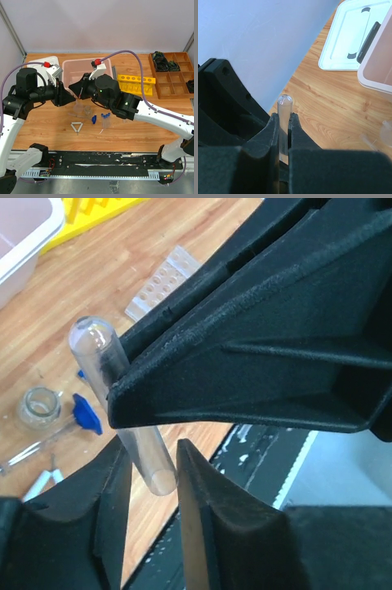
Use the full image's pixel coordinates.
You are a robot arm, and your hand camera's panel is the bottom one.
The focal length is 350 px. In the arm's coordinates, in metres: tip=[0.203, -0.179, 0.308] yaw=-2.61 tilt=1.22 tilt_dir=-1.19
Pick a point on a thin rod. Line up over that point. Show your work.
Thin rod: at (23, 457)
Where the gripper would land: (153, 441)
Offset right in the image ≈ -0.043 m
Offset up in the image ≈ 0.029 m (measured in the arm's xy plane; from this camera angle, the point appears below the landing spot)
Image right, in the arm's axes = (cos(yaw), sin(yaw)) = (cos(-2.61), sin(-2.61)) = (-0.862, -0.507)
Image up, in the arm's axes = (-sin(yaw), cos(yaw)) = (0.507, -0.862)
Move = offset right × image right + offset up × image up = -0.043 × (-0.862, -0.507) + 0.029 × (0.507, -0.862) = (0.052, -0.003) m
Goal = tip + move = (0.203, -0.179) + (0.052, -0.003) = (0.255, -0.182) m
Length of the move = √(0.052² + (-0.003)²) = 0.052 m
Lined up to begin with (within 0.02 m)? 0.052 ≥ 0.02, so no
